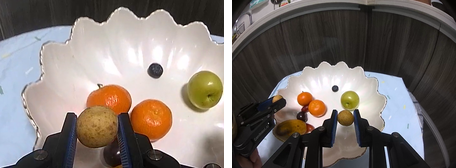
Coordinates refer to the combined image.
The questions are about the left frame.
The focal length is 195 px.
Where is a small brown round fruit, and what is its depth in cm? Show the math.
Location: (97, 127)
Opposite edges: (96, 105), (96, 148)
Size in pixels = 148 - 105 = 43 px
Actual size ≈ 2.5 cm
Depth = focal length × actual size / size in pixels = 195 × 2.5 / 43 = 11.3 cm
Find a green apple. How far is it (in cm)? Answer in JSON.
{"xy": [205, 89], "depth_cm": 20.4}
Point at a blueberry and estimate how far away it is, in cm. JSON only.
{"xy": [155, 70], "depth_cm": 25.9}
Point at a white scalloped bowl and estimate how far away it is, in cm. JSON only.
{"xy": [163, 40], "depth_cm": 27.2}
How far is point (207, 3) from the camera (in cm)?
42.0
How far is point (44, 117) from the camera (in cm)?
16.6
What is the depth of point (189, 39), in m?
0.263
